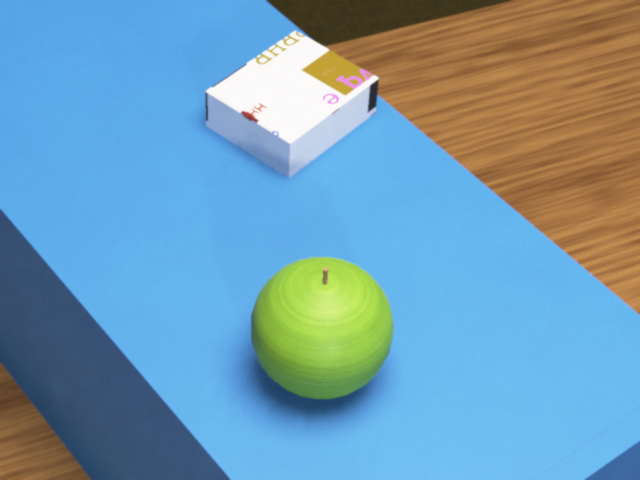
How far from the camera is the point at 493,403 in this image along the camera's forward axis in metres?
0.724

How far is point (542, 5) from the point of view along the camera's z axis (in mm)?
1284

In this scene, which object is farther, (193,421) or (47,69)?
(47,69)

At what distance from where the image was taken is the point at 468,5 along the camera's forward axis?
2521 mm

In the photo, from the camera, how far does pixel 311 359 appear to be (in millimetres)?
678

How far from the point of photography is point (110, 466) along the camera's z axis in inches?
33.61

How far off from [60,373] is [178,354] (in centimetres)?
14.6

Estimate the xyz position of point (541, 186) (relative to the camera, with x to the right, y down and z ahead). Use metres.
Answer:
(0.177, -0.043, 1.116)

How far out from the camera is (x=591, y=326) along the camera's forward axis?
0.764 metres

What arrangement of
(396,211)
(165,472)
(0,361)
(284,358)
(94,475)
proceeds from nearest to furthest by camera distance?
(284,358) < (165,472) < (396,211) < (94,475) < (0,361)

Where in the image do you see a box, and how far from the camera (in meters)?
(291,103), 0.838 meters

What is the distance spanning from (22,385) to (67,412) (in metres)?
0.078

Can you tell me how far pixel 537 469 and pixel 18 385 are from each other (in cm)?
40.9

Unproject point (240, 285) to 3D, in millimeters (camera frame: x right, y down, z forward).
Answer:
(-44, 25, 774)

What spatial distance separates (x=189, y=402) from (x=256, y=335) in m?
0.054

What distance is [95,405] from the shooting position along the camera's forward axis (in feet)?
2.700

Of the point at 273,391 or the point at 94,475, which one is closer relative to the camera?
the point at 273,391

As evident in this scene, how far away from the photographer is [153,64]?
0.905 m
